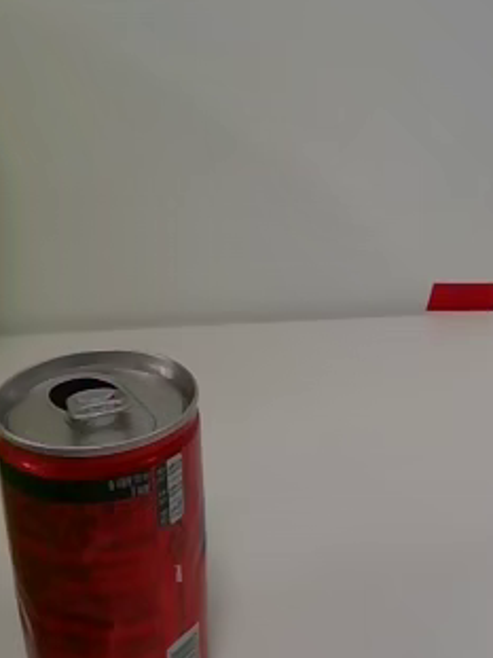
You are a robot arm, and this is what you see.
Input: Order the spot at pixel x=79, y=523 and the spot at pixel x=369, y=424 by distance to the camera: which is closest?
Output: the spot at pixel x=79, y=523
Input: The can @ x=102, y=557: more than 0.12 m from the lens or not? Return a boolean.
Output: true
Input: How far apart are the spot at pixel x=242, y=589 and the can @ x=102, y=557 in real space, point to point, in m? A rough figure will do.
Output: approx. 0.11 m
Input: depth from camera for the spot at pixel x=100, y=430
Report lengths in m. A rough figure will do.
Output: approx. 0.20 m
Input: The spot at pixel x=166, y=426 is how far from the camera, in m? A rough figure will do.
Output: approx. 0.20 m
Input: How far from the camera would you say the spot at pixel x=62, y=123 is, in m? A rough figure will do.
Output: approx. 0.46 m
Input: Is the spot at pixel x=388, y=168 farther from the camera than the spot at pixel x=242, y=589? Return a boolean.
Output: true
